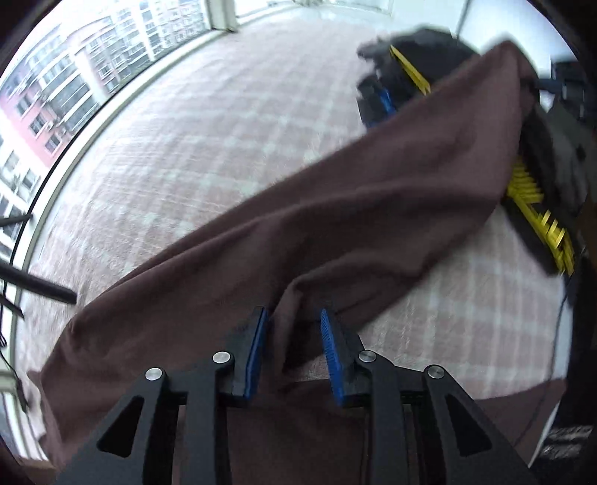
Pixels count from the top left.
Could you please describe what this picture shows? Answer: A dark brown piece of fabric is stretched out over a light patterned surface, with a gripper in the foreground, another black and yellow device at the upper right, and buildings visible through a window.
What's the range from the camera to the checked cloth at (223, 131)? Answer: roughly 20.1 cm
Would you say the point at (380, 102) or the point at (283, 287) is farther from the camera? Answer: the point at (380, 102)
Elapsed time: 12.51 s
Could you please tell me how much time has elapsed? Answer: The elapsed time is 12.51 s.
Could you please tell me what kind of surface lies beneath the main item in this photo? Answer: A pale checked cloth
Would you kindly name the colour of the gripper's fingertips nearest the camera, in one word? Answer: Blue
